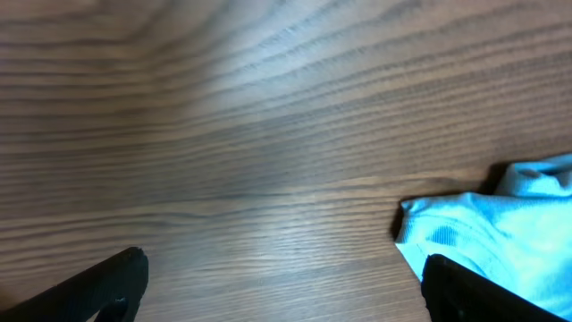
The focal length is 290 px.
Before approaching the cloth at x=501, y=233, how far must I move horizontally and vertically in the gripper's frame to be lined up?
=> It's 0.184 m right and 0.090 m down.
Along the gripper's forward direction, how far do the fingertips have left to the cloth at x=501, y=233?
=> The cloth at x=501, y=233 is 0.123 m ahead.
